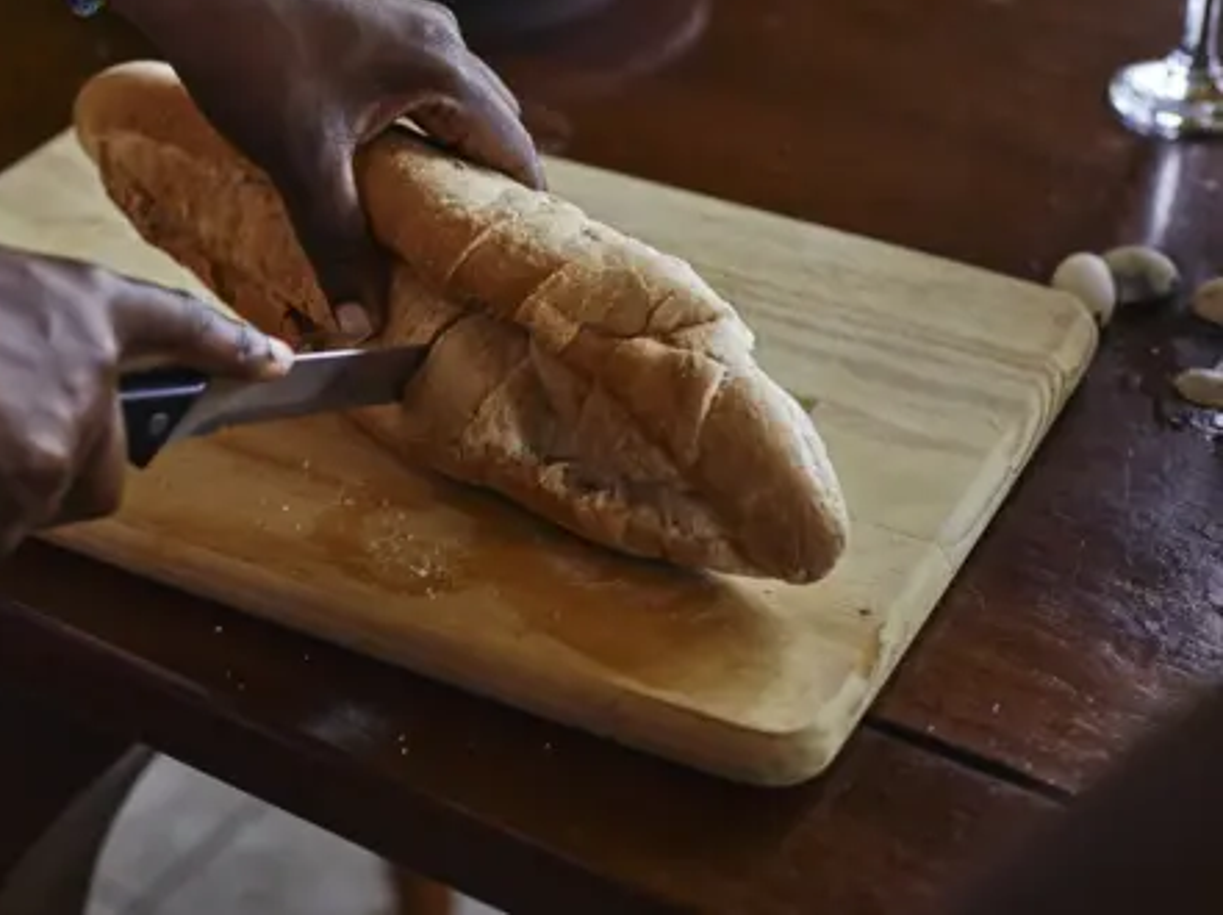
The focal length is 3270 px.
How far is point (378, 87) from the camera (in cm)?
123.7
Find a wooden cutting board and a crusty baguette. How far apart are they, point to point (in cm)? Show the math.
Wooden cutting board: pixel (575, 603), depth ≈ 112.4 cm
Crusty baguette: pixel (508, 336), depth ≈ 118.3 cm
Offset in the image plane ≈ 9.3 cm
Depth offset = 118.3 − 112.4 = 5.9 cm
Total distance = √(offset in the image plane² + depth offset²) = √(9.3² + 5.9²) = 11.0 cm
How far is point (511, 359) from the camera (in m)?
1.18
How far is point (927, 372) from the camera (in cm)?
123.3
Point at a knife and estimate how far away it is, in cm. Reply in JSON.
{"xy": [203, 406], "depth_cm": 106.8}
